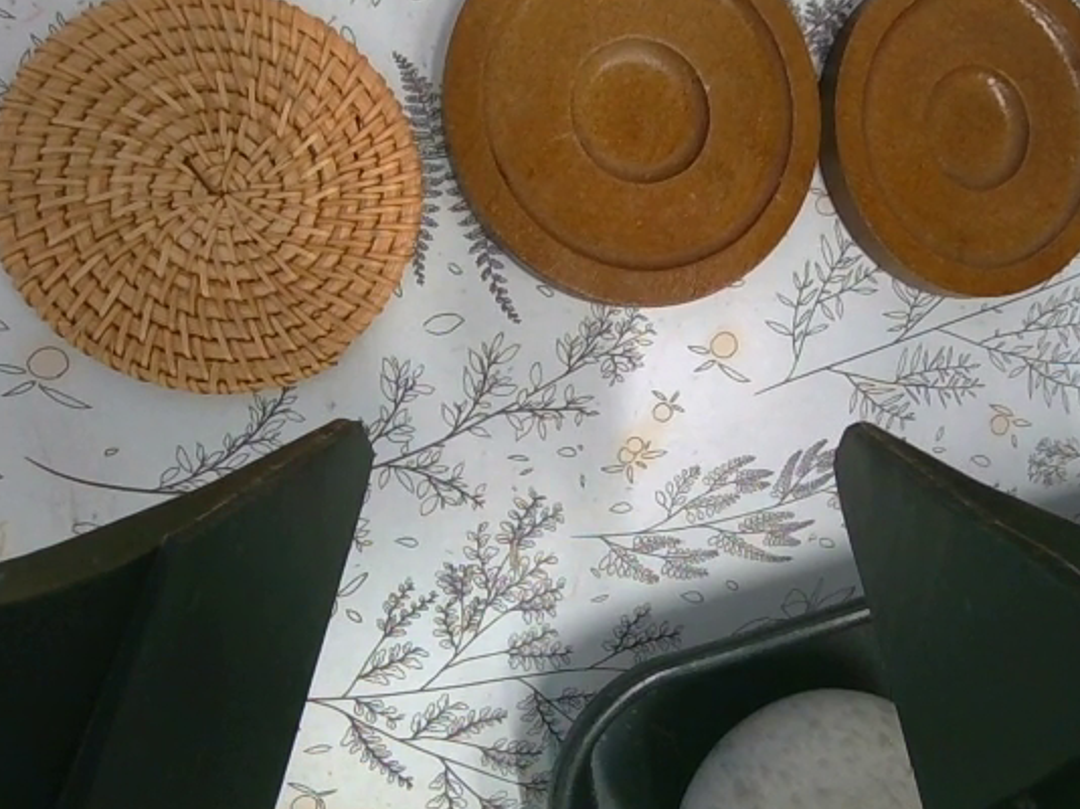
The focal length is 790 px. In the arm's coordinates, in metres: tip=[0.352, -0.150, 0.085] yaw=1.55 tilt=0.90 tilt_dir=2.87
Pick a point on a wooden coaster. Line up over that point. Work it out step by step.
Wooden coaster: pixel (630, 81)
Going straight down, the gripper lands at: (524, 403)
Gap right in the image ≈ 0.028 m
Gap up in the image ≈ 0.091 m
Image right, in the arm's axes = (cos(yaw), sin(yaw)) = (cos(1.55), sin(1.55)) = (0.021, 1.000)
Image up, in the arm's axes = (-sin(yaw), cos(yaw)) = (-1.000, 0.021)
Move = gap right * image right + gap up * image up = 0.028 * (0.021, 1.000) + 0.091 * (-1.000, 0.021) = (-0.090, 0.030) m
Goal = tip + move = (0.352, -0.150) + (-0.090, 0.030) = (0.262, -0.120) m
Length of the move = sqrt((-0.090)^2 + 0.030^2) = 0.095 m
Lined up to begin with (within 0.02 m)? 0.095 >= 0.02, so no
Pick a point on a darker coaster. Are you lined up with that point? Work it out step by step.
Darker coaster: pixel (967, 81)
Going straight down, the gripper lands at: (524, 403)
Gap right in the image ≈ 0.142 m
Gap up in the image ≈ 0.101 m
Image right, in the arm's axes = (cos(yaw), sin(yaw)) = (cos(1.55), sin(1.55)) = (0.021, 1.000)
Image up, in the arm's axes = (-sin(yaw), cos(yaw)) = (-1.000, 0.021)
Move = gap right * image right + gap up * image up = 0.142 * (0.021, 1.000) + 0.101 * (-1.000, 0.021) = (-0.098, 0.144) m
Goal = tip + move = (0.352, -0.150) + (-0.098, 0.144) = (0.254, -0.006) m
Length of the move = sqrt((-0.098)^2 + 0.144^2) = 0.174 m
Lined up (within 0.02 m)? 0.174 >= 0.02, so no
